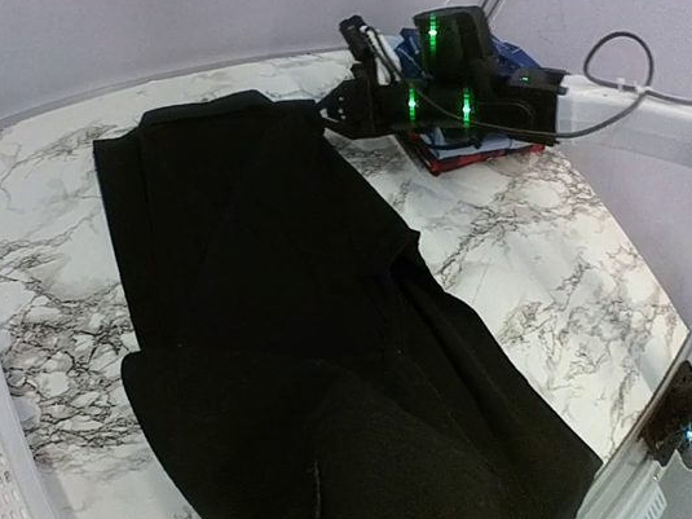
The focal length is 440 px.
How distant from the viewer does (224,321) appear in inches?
14.55

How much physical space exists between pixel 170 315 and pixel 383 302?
0.20 metres

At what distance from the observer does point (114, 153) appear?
41.6 cm

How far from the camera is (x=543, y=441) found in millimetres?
404

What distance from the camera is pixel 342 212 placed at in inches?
18.52

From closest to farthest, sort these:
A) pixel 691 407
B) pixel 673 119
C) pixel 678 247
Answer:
pixel 673 119, pixel 691 407, pixel 678 247

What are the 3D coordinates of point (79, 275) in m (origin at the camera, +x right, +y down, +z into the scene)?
(-0.251, 0.014, 0.359)

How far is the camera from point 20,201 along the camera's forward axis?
14.62 inches

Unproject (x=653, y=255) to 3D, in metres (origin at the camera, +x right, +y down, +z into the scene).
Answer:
(0.544, -0.008, 0.641)

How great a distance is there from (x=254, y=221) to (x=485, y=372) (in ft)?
0.93

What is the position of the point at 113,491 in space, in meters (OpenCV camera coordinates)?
(-0.184, 0.185, 0.280)

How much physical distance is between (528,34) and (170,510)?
92.3 cm

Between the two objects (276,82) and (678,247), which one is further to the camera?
(678,247)

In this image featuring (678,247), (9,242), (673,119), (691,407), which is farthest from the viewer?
(678,247)

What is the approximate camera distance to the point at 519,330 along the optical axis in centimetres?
47.6

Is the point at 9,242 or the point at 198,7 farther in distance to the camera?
the point at 198,7

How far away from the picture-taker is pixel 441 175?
1.864ft

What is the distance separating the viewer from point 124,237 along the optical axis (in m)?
0.38

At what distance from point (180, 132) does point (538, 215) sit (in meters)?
0.49

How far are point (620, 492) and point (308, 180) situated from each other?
52.7cm

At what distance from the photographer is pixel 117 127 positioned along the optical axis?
45.5cm

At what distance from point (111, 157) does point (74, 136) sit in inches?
3.16

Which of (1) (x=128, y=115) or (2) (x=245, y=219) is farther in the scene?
(1) (x=128, y=115)
